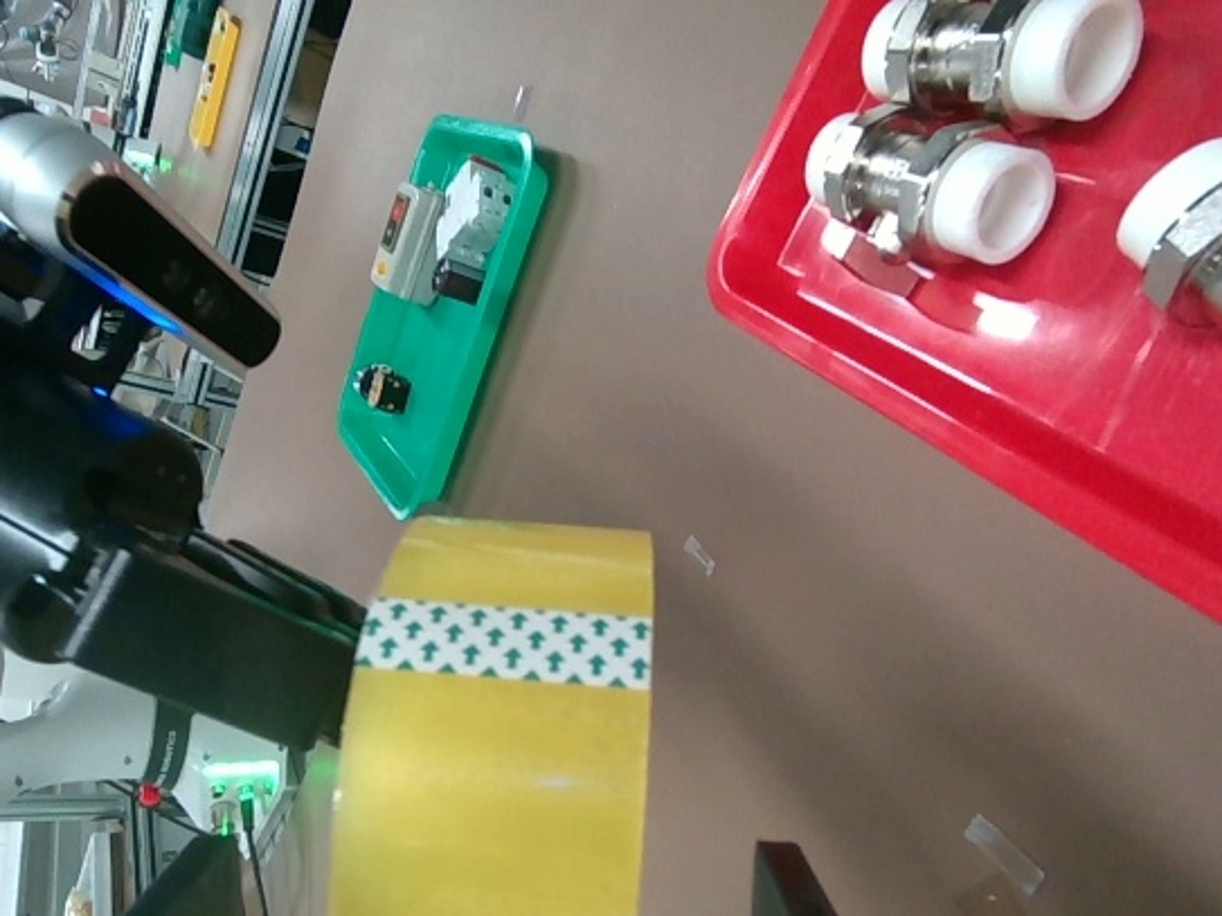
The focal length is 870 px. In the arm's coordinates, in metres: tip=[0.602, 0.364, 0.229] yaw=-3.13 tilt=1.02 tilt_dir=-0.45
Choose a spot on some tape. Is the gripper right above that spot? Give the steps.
Tape: pixel (491, 788)
Where the gripper would land: (506, 860)
Error right in the picture ~ 0.021 m
Error up in the picture ~ 0.013 m
Picture right, in the arm's axes = (cos(yaw), sin(yaw)) = (cos(-3.13), sin(-3.13)) = (-1.000, -0.012)
Picture up, in the arm's axes = (-sin(yaw), cos(yaw)) = (0.012, -1.000)
Move = error right * picture right + error up * picture up = 0.021 * (-1.000, -0.012) + 0.013 * (0.012, -1.000) = (-0.021, -0.013) m
New position = tip + move = (0.602, 0.364) + (-0.021, -0.013) = (0.581, 0.351) m
Distance to move = sqrt((-0.021)**2 + (-0.013)**2) = 0.025 m
Lined up (within 0.02 m)? 0.025 >= 0.02, so no
